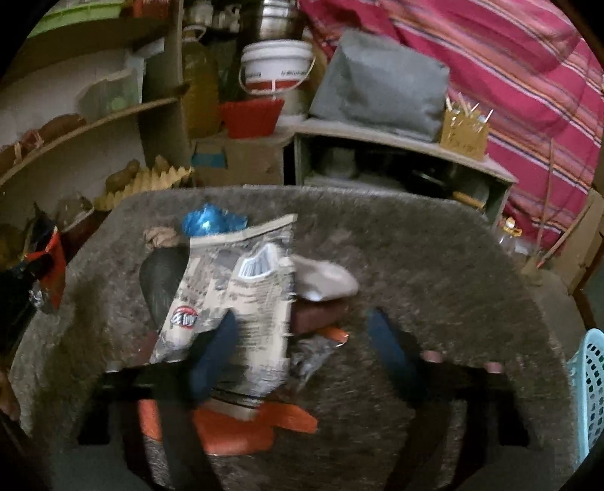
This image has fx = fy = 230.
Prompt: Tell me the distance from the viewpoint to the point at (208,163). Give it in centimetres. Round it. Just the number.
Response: 70

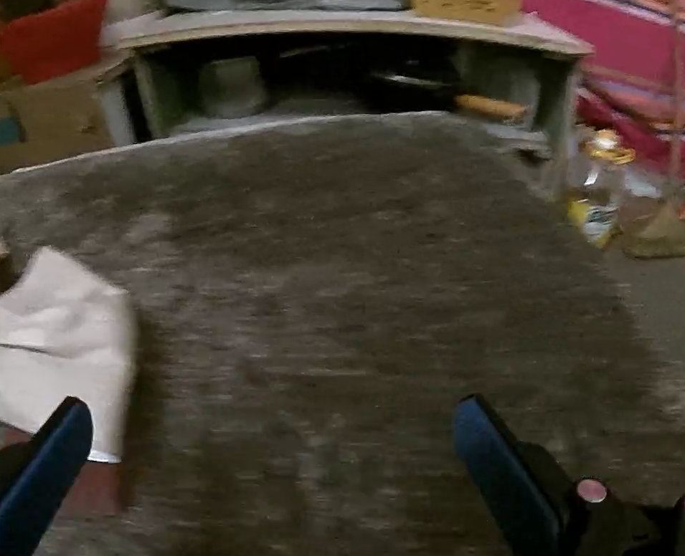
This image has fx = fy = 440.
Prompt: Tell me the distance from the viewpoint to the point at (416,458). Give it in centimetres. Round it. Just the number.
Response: 16

